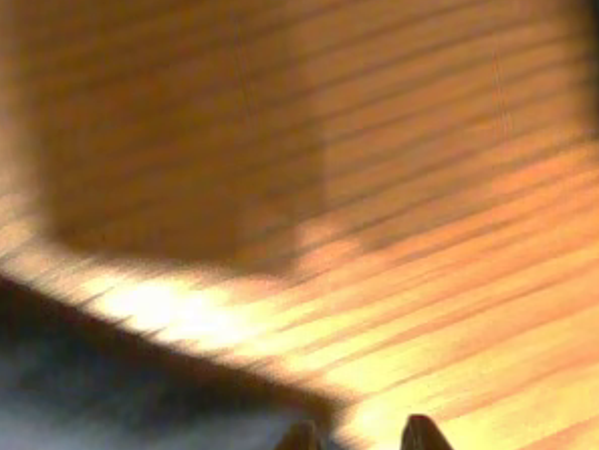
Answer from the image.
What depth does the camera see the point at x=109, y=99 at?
10.7 cm
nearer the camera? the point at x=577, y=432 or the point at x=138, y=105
the point at x=138, y=105
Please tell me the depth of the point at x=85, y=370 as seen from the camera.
12.1 cm
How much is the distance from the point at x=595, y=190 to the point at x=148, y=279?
9.0 cm
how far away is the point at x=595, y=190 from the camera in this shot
13.1 cm
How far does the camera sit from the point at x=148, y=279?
11.8 cm
